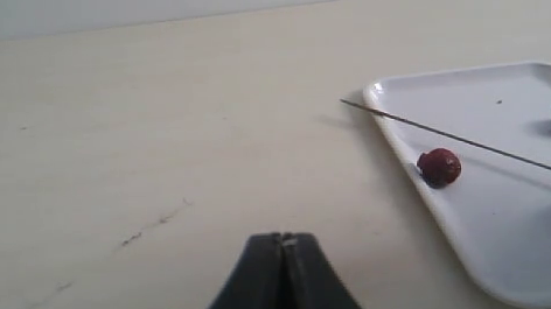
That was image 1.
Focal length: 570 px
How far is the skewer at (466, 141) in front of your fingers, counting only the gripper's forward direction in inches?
12.6 in
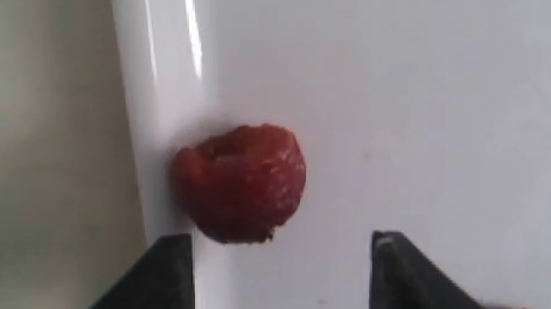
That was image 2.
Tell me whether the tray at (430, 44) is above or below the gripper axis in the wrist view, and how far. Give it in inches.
1.6 in up
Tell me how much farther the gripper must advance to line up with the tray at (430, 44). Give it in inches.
1.4 in
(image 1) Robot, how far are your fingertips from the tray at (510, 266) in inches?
10.8 in
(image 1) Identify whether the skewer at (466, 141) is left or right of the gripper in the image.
Right
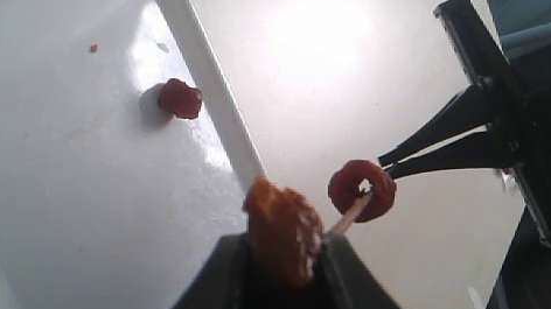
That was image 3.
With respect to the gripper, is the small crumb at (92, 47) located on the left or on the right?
Left
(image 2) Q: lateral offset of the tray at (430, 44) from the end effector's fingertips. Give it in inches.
1.4 in to the right
